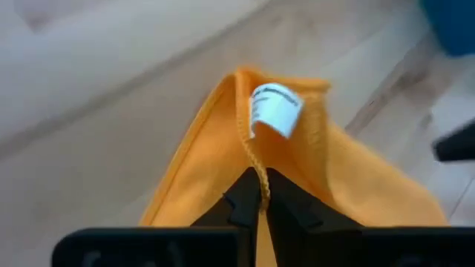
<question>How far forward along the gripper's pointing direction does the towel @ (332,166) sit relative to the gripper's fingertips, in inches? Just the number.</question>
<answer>1.6</answer>
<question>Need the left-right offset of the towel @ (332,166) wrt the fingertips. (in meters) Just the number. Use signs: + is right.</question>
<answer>0.049</answer>
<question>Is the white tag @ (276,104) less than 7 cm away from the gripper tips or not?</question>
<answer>yes</answer>
